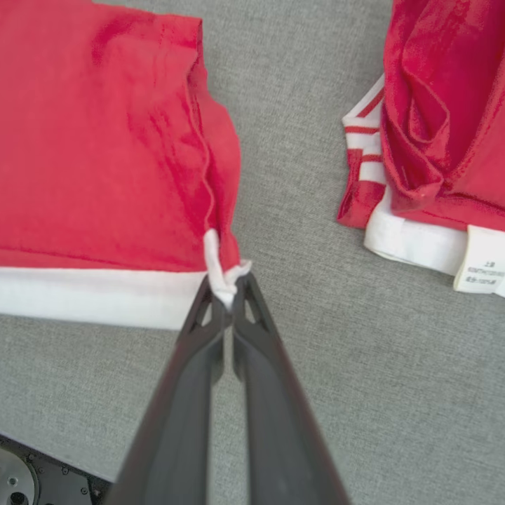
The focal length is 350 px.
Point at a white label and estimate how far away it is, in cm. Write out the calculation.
Position in the image: (485, 260)
Edges: (479, 292), (495, 230)
Size in the image = sqrt((495 - 479)^2 + (292 - 230)^2) = 64 px
True size ≈ 3.0 cm
Distance = focal length * true size / size in the image = 350 * 3.0 / 64 = 16.4 cm
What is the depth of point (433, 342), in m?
0.18
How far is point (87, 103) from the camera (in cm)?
18.1
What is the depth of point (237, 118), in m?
0.18
